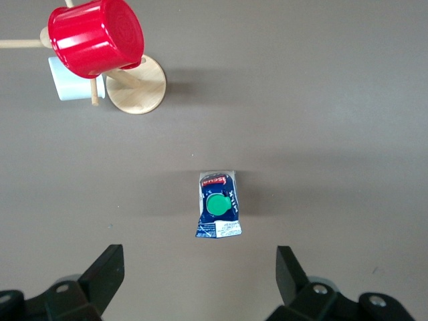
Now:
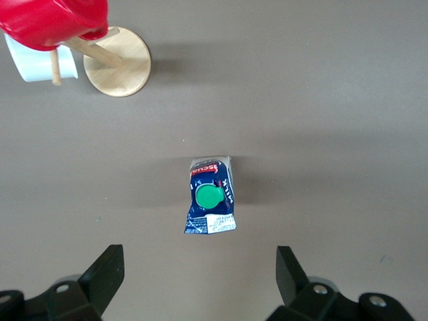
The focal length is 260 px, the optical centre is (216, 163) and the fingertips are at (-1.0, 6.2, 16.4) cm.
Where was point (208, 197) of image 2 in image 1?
[217, 205]
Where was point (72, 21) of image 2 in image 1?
[118, 57]
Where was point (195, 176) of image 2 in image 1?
[206, 187]
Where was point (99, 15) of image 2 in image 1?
[138, 52]
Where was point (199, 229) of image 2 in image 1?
[209, 234]
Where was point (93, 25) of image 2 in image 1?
[133, 60]
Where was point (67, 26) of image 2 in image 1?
[113, 60]
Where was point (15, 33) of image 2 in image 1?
[69, 63]
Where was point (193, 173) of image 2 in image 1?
[204, 184]
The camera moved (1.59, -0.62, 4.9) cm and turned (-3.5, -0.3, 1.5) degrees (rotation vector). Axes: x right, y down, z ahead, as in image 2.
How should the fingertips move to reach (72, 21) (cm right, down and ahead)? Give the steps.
In image 1: (118, 57)
Lens distortion: small
Without the rotation = (118, 57) rotated by (3.5, 0.3, -1.5) degrees = (114, 41)
Parallax in x = 114 - 72 = 42 px
Pixels from centre = 114 - 216 = -102 px
Depth = (focal length * move right - pixels from centre * move ahead) / parallax = (260 * 1.59 - (-102) * 4.9) / 42 = (413.4 - (-499.8)) / 42 = 913.2 / 42 = 21.7 cm
Right of the camera: about -12.1 cm
Down from the camera: about -12.0 cm
From the fingertips = (right, down, depth) - fingertips = (-12.1, -12.0, 21.7) - (-1.0, 6.2, 16.4) = (-11.1, -18.2, 5.3) cm
Would the fingertips close on that exact spot? no
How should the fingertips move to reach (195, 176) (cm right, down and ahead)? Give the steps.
In image 1: (206, 187)
Lens distortion: small
Without the rotation = (206, 187) rotated by (3.5, 0.3, -1.5) degrees = (208, 171)
Parallax in x = 208 - 195 = 13 px
Pixels from centre = 208 - 216 = -8 px
Depth = (focal length * move right - pixels from centre * move ahead) / parallax = (260 * 1.59 - (-8) * 4.9) / 13 = (413.4 - (-39.2)) / 13 = 452.6 / 13 = 34.8 cm
Right of the camera = (x - centre x) * depth / focal length = (195 - 216) * 34.8 / 260 = -2.8 cm
Down from the camera = (y - centre y) * depth / focal length = (176 - 163) * 34.8 / 260 = 1.7 cm
From the fingertips = (right, down, depth) - fingertips = (-2.8, 1.7, 34.8) - (-1.0, 6.2, 16.4) = (-1.8, -4.5, 18.4) cm
Would the fingertips close on that exact spot? no
